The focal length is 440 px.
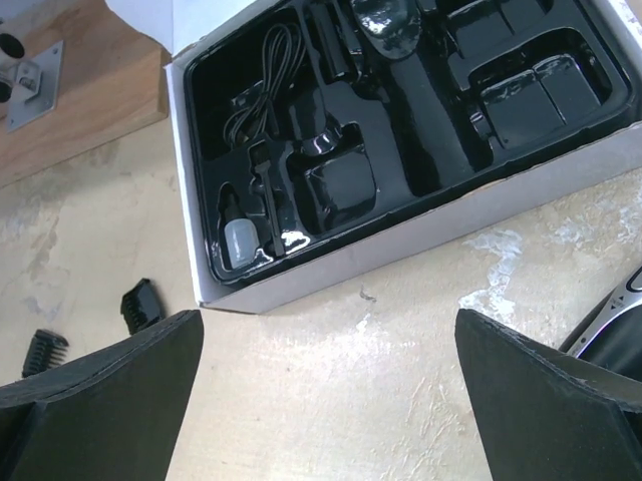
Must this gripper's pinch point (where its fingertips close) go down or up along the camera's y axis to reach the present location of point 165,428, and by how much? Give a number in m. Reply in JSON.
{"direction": "down", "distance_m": 0.021}

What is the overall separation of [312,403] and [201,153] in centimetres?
19.3

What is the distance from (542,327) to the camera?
0.236m

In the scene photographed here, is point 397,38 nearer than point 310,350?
Yes

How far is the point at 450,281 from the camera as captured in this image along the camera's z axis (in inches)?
10.48

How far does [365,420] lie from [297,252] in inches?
4.50

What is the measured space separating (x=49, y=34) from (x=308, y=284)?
1.771 feet

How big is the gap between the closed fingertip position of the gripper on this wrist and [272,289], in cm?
13.9

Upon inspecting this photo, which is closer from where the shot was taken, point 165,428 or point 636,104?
point 165,428

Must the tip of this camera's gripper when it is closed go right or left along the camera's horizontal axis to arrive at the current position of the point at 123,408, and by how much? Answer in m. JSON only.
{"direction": "left", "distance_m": 0.044}

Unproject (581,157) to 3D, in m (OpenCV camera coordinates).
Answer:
(0.126, -0.040, 0.207)

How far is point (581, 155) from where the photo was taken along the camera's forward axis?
0.674 ft

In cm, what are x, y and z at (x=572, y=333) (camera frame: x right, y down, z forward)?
(13.0, 4.8, 21.9)

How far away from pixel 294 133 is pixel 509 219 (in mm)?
147

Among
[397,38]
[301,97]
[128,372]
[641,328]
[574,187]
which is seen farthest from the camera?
[301,97]

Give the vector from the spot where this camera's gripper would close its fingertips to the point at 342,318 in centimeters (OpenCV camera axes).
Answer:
(1.3, 2.4, 14.6)

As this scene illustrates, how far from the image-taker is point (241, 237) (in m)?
0.285

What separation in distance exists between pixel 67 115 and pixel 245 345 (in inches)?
14.45

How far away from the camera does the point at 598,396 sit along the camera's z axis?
72mm

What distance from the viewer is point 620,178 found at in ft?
0.772

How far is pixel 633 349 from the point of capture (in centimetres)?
18.4

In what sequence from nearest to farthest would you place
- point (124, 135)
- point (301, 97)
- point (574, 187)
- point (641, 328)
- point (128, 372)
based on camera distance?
point (128, 372)
point (641, 328)
point (574, 187)
point (301, 97)
point (124, 135)

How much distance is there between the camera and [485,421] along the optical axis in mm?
117

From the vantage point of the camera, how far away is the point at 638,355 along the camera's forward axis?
182 millimetres

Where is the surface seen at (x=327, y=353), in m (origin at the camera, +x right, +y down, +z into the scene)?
(0.004, 0.076, 0.293)

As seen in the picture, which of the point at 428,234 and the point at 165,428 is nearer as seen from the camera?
the point at 165,428

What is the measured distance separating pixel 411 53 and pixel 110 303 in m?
0.337
